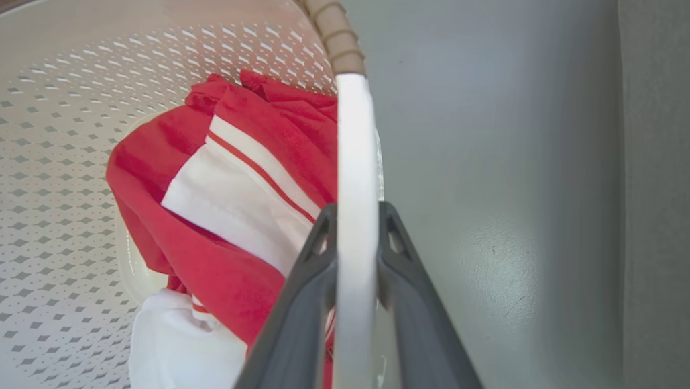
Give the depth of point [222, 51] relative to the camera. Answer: About 204 mm
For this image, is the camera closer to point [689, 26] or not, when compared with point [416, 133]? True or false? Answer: True
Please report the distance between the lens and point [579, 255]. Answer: About 350 mm
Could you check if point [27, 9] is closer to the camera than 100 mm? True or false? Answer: False
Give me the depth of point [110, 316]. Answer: About 258 mm
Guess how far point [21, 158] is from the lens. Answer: About 229 mm
